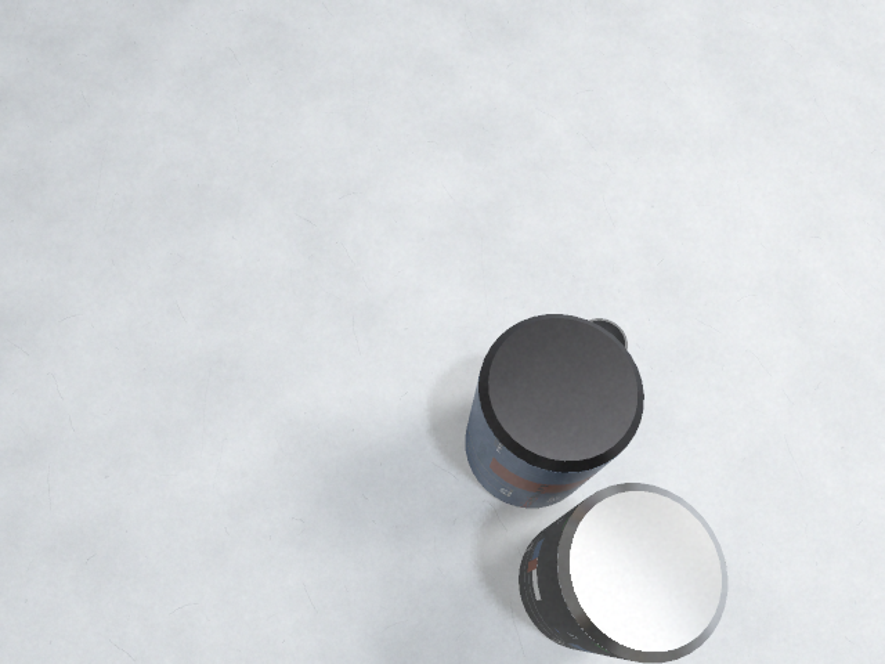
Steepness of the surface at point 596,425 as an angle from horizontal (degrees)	0
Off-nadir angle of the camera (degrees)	23
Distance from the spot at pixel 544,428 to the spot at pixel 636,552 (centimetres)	6.1
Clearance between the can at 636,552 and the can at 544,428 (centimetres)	1.0
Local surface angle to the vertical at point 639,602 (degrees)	90
